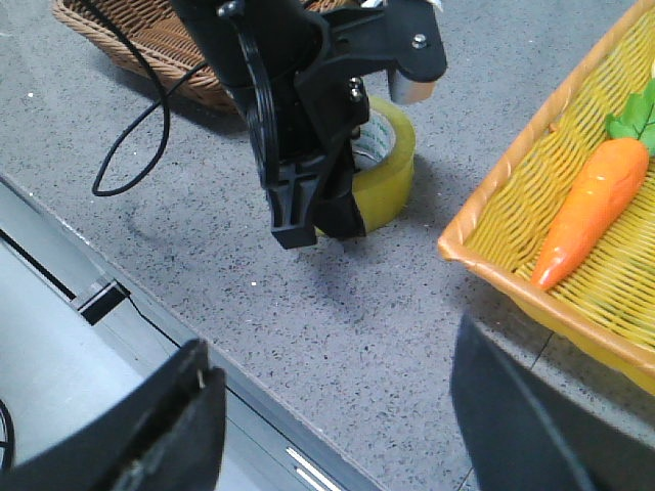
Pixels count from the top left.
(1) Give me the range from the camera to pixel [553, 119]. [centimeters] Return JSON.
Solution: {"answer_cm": 35.5}
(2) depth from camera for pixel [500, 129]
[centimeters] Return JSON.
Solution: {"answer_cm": 43.7}
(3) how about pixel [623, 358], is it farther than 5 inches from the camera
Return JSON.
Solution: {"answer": true}
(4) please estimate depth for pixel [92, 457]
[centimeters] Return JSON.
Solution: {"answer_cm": 7.0}
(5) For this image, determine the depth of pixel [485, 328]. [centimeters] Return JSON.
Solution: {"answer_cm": 32.1}
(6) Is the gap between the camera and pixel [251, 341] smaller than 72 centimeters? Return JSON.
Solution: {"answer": true}
